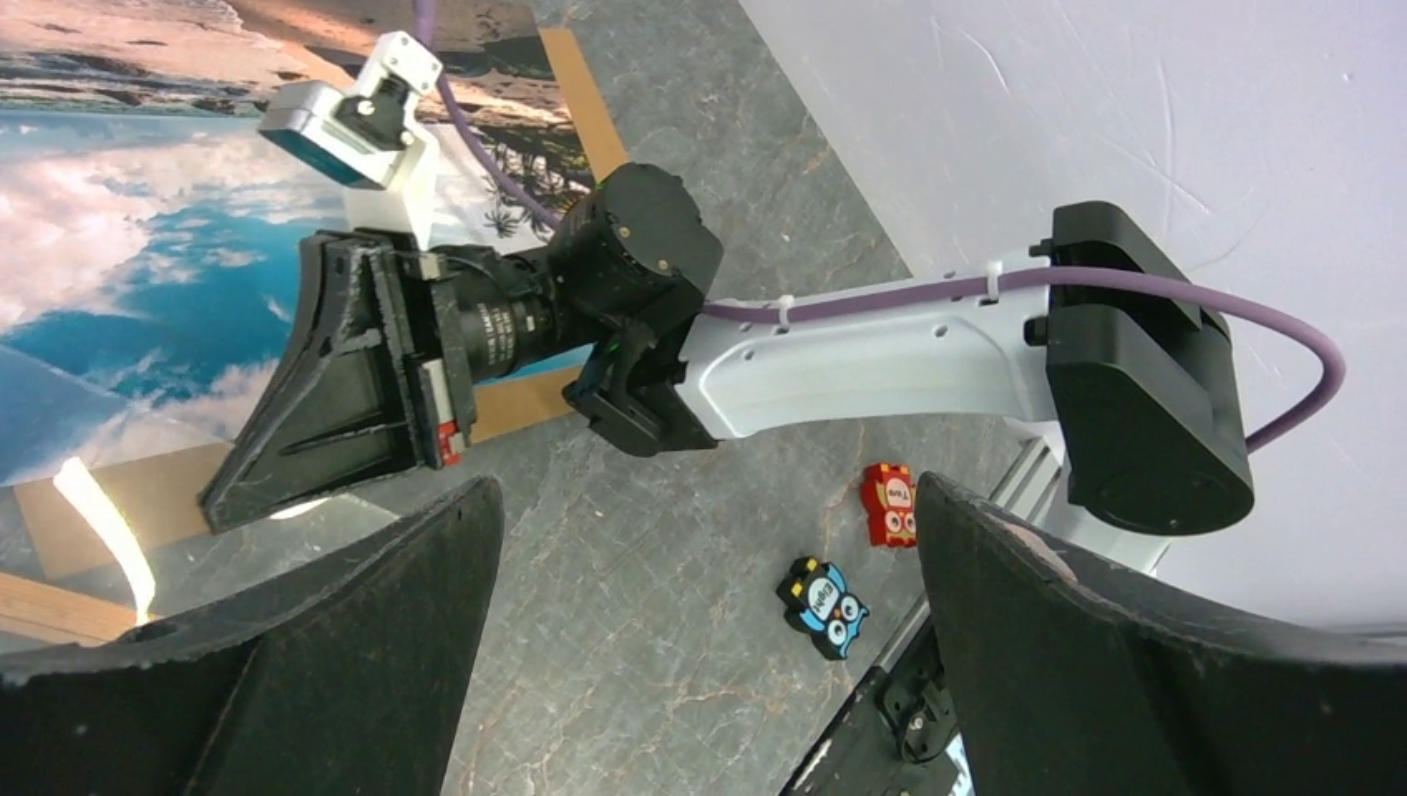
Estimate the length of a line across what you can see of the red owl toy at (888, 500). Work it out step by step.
Real span ≈ 7.0 cm
Edge pixels: (888, 465), (888, 546)
Span in pixels = 546 - 465 = 81 px
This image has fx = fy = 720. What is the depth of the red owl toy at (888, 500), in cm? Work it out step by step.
Depth = focal length * real span / span in pixels = 720 * 7.0 / 81 = 62.2 cm
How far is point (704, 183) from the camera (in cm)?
62.9
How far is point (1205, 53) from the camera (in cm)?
56.5
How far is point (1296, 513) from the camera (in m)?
0.68
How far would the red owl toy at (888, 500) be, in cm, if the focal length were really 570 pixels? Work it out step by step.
Depth = focal length * real span / span in pixels = 570 * 7.0 / 81 = 49.3 cm
